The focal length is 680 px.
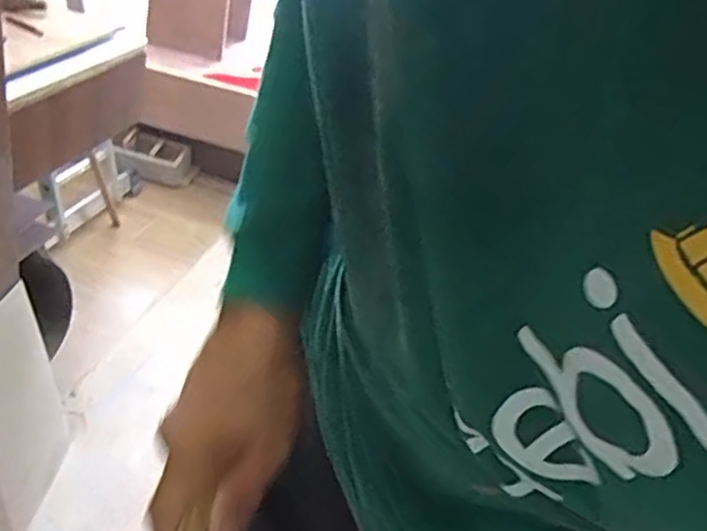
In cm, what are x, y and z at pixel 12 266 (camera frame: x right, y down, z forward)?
(-64.9, -0.4, 120.0)

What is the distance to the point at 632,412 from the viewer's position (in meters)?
0.244

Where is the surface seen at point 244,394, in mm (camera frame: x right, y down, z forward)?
(-65, 77, 396)

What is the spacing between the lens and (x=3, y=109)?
1.076 meters

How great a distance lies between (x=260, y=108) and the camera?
0.468m

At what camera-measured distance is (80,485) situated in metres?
1.330

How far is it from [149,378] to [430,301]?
148.6 cm

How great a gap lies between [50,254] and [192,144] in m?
0.953

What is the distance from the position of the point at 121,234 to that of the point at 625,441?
7.318 feet

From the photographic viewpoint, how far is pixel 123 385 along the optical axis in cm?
162.8

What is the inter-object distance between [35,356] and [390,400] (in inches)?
44.00

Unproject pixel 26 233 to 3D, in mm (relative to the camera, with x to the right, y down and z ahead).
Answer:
(-717, -77, 1401)

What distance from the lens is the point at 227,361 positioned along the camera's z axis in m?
0.405

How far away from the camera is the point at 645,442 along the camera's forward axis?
246 mm

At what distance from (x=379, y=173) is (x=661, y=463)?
0.537ft

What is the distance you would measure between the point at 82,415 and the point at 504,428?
4.553 feet

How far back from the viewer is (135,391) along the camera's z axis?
1.624m

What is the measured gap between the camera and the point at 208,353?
0.414 metres
